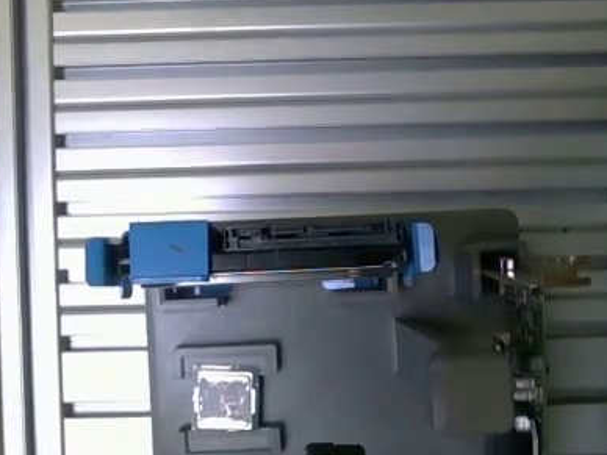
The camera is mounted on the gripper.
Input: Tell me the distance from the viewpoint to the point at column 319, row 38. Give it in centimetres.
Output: roughly 36.9 cm
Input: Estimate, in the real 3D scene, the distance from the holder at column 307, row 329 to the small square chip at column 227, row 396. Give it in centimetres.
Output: roughly 5.9 cm
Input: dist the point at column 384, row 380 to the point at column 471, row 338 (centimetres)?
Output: roughly 5.6 cm
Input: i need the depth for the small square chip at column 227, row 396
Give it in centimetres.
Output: roughly 33.8 cm
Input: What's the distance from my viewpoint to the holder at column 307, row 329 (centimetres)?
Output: roughly 35.1 cm
